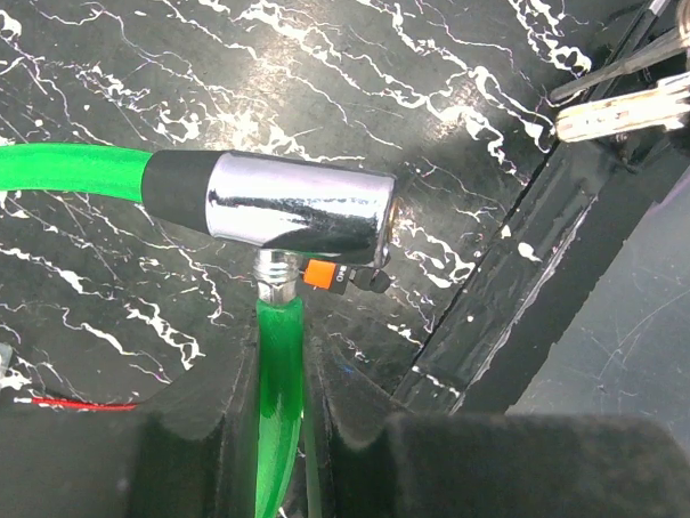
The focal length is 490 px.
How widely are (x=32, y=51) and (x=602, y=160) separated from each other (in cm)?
57.5

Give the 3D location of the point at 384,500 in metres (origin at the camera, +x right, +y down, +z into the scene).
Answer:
(0.003, 0.020, 0.041)

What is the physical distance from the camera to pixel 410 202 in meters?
0.509

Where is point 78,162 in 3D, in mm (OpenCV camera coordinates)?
(-62, -23, 109)

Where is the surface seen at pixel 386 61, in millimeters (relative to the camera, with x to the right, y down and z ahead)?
(39, -193, 489)

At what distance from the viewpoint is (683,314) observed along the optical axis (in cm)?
57.0

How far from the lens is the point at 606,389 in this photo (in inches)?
22.31

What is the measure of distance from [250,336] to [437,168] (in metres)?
0.423

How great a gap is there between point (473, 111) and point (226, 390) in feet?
1.575

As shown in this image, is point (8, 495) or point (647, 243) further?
point (647, 243)

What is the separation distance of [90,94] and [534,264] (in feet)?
1.566

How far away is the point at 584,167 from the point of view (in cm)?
53.4

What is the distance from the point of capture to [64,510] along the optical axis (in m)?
0.028

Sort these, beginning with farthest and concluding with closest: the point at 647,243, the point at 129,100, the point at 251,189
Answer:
the point at 647,243 > the point at 129,100 > the point at 251,189

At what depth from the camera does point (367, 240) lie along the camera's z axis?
0.102 meters

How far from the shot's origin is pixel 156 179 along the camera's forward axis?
10.6cm

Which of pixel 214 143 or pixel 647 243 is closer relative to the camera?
pixel 214 143

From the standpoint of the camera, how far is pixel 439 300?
0.526 meters

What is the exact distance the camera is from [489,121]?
0.512 metres

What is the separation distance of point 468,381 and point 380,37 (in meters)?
0.363

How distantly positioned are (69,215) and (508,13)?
0.475 metres

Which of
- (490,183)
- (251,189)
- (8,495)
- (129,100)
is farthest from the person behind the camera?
(490,183)

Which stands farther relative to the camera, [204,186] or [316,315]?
[316,315]
